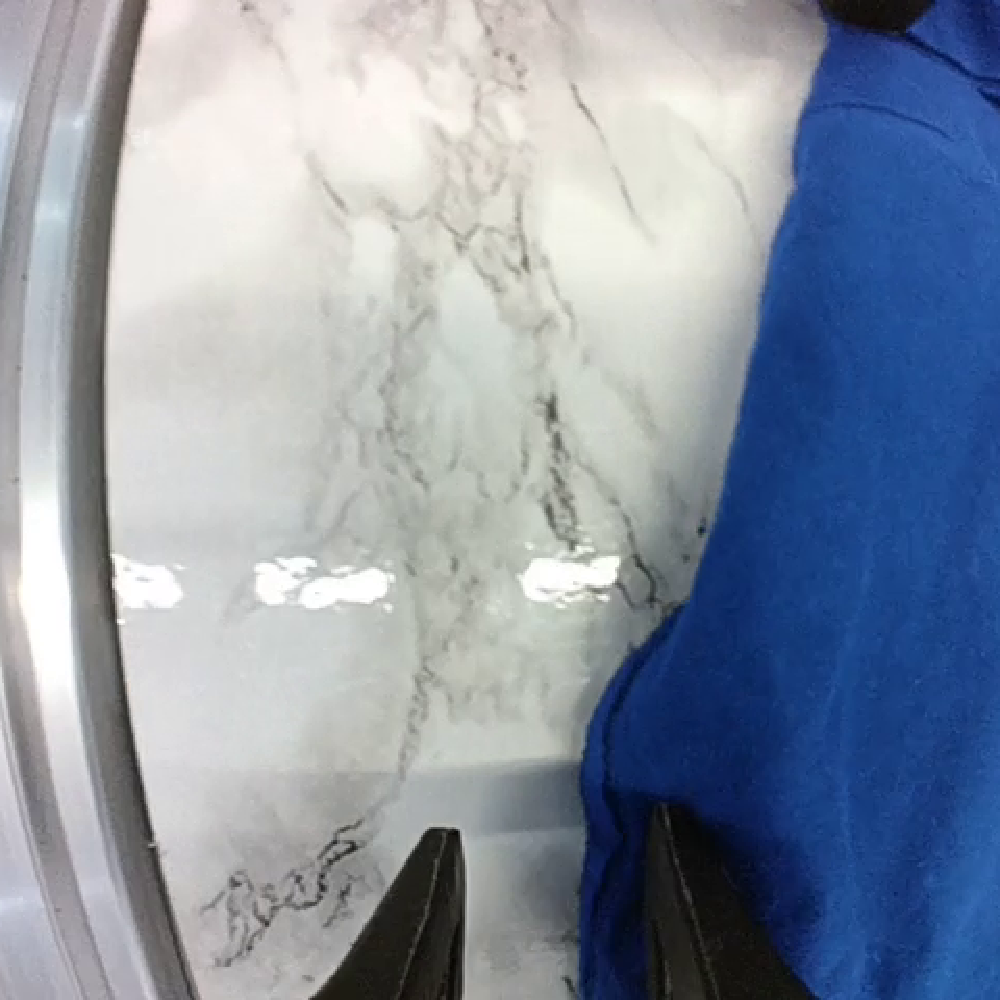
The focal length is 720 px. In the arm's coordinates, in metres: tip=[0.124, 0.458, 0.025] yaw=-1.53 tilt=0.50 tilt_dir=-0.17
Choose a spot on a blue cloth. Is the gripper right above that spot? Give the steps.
Blue cloth: pixel (928, 692)
Going straight down, the gripper lands at: (537, 826)
Offset right in the image: about 0.067 m
Offset up in the image: about 0.017 m
Image right, in the arm's axes = (cos(yaw), sin(yaw)) = (cos(-1.53), sin(-1.53)) = (0.041, -0.999)
Image up, in the arm's axes = (-sin(yaw), cos(yaw)) = (0.999, 0.041)
Move = offset right * image right + offset up * image up = 0.067 * (0.041, -0.999) + 0.017 * (0.999, 0.041) = (0.020, -0.066) m
New position = tip + move = (0.124, 0.458) + (0.020, -0.066) = (0.144, 0.392) m
Distance to move = sqrt(0.020^2 + (-0.066)^2) = 0.069 m
Lined up (within 0.02 m)? 0.069 >= 0.02, so no
